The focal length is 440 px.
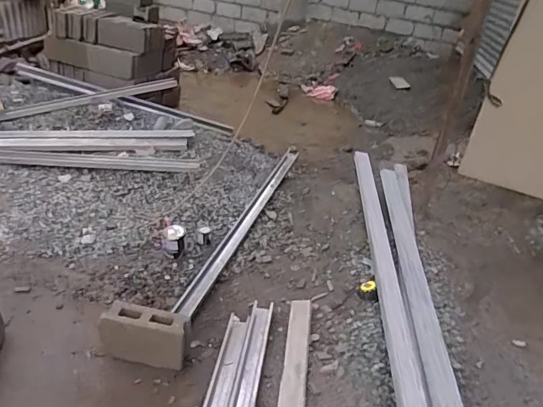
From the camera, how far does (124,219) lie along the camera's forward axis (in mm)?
2467

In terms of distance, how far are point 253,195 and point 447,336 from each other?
4.336ft

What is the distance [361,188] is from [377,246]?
0.547 meters

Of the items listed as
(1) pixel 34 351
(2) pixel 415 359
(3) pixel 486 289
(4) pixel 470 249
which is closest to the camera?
(2) pixel 415 359

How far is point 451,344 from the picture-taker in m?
1.662

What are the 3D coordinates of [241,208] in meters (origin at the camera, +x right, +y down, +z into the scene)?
(-0.167, 0.026, 2.505)

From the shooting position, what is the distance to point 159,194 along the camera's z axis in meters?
2.632

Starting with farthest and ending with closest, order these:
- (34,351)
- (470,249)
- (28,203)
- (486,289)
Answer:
(28,203)
(470,249)
(486,289)
(34,351)

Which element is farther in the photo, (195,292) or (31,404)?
(195,292)

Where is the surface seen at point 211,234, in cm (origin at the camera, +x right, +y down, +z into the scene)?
(-30.4, 15.8, 226.6)

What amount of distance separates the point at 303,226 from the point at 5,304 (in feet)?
4.664

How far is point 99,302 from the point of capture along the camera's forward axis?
6.176 feet

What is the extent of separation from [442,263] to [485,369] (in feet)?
1.939

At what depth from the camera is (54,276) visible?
1973 mm

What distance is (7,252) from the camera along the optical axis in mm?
2132

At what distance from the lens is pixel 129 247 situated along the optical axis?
2204 mm

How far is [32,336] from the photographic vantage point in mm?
1741

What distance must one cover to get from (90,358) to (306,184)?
1.629 metres

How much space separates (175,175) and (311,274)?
1199mm

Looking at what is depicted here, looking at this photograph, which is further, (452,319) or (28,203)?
(28,203)

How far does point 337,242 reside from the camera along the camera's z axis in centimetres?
222.6

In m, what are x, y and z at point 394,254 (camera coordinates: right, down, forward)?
(0.550, 0.231, 1.990)
